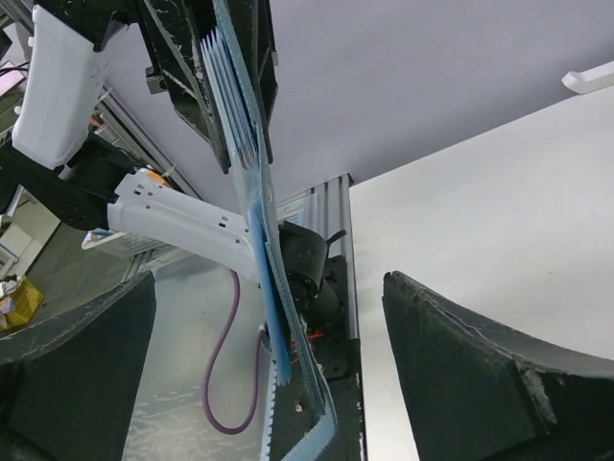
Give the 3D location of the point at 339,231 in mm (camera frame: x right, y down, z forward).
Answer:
(50, 2, 679)

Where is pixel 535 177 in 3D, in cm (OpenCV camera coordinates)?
(30.1, -7.0, 57.2)

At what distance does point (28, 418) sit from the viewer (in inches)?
2.68

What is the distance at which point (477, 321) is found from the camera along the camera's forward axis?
0.100m

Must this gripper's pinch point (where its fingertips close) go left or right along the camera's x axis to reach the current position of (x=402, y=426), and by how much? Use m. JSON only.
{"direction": "right", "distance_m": 0.111}

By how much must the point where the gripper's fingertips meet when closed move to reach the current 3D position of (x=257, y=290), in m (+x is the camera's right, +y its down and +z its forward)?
(-0.070, 0.083, 0.542)

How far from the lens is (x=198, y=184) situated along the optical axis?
0.819 metres

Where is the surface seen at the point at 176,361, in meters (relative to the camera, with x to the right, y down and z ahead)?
(-0.217, 0.216, 0.667)

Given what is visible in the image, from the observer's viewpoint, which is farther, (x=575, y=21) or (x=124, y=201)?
(x=575, y=21)

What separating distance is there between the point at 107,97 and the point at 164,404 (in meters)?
0.514

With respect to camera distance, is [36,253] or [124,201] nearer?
[124,201]

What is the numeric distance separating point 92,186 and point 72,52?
0.158 m

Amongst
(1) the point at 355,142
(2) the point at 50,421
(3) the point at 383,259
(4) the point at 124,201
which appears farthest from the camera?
(1) the point at 355,142

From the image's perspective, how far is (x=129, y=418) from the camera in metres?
0.117

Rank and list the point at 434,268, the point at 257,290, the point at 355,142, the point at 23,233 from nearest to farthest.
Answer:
the point at 434,268 < the point at 257,290 < the point at 355,142 < the point at 23,233

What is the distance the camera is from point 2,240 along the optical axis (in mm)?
3734

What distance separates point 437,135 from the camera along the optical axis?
2.416 ft

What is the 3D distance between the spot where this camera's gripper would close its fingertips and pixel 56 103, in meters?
0.329

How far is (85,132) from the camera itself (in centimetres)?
40.8

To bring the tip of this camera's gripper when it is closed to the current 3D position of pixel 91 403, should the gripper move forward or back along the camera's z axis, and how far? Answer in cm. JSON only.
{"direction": "back", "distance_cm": 5.6}

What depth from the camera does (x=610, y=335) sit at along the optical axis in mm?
401

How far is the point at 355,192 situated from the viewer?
2.445 feet

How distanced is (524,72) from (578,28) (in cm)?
8.0

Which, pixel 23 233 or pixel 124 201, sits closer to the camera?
pixel 124 201

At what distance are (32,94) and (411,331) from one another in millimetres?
393

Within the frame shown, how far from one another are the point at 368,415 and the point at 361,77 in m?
0.495

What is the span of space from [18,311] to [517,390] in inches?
144.20
